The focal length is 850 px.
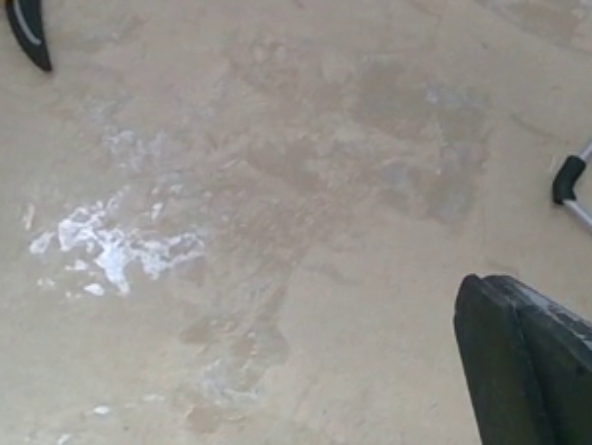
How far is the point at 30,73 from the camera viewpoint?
1.337ft

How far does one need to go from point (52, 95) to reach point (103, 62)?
0.03 meters

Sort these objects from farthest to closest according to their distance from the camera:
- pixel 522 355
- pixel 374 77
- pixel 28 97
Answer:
pixel 374 77, pixel 28 97, pixel 522 355

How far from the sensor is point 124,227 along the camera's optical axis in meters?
0.39

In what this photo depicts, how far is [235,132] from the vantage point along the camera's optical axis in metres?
0.42

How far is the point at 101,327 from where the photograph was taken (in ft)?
1.23

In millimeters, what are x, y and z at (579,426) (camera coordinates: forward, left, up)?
(100, -32, -23)

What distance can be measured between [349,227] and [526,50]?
14.7cm

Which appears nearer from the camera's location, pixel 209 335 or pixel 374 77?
pixel 209 335

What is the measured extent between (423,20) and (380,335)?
6.84 inches

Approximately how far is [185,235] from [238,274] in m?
0.03

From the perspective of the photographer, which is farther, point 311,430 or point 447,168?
point 447,168

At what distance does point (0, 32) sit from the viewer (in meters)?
0.41

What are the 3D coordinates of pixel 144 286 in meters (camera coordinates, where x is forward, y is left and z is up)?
(0.385, 0.069, -0.028)

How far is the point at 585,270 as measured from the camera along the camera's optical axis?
424 mm

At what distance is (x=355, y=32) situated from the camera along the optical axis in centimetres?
44.5

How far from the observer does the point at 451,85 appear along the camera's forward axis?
0.44 metres

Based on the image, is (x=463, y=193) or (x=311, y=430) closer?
(x=311, y=430)

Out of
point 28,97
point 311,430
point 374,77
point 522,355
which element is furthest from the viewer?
point 374,77

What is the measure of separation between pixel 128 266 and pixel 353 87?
0.481 feet

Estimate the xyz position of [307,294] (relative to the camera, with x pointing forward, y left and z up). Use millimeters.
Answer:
(396, -5, -32)

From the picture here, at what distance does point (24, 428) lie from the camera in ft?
1.18

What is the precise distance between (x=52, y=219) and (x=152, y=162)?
0.177 ft
